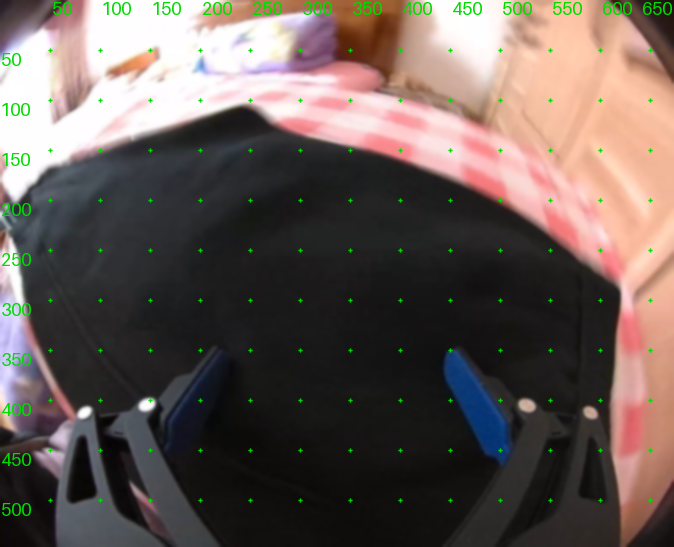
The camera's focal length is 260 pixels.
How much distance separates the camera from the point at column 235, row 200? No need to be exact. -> Estimated at 0.17 m.
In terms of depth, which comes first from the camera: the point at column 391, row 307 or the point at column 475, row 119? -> The point at column 391, row 307, by the look of it.
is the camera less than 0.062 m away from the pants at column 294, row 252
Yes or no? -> No.
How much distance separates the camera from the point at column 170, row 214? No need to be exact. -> Estimated at 0.17 m.
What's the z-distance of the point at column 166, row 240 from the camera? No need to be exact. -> Close to 0.15 m.
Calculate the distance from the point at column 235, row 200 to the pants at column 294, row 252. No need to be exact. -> Somewhere around 0.07 m.
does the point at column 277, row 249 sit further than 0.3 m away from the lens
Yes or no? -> No.
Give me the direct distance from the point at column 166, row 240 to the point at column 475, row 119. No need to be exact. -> Best guess: 1.69 m.
